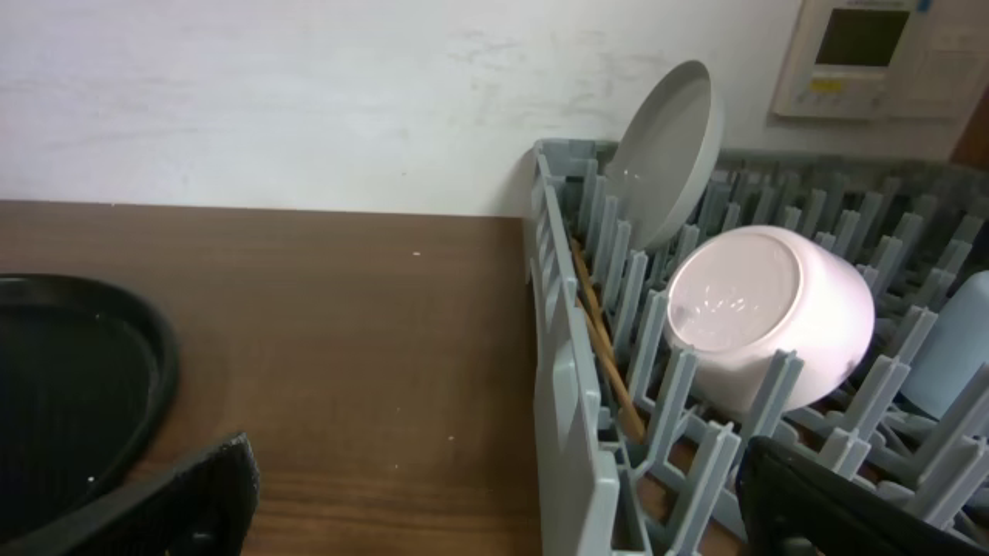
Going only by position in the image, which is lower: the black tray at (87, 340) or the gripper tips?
the gripper tips
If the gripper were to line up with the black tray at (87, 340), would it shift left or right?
left
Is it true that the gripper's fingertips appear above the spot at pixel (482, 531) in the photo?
yes
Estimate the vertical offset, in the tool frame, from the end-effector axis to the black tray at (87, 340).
129 mm down
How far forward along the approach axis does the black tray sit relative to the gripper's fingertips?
248 mm
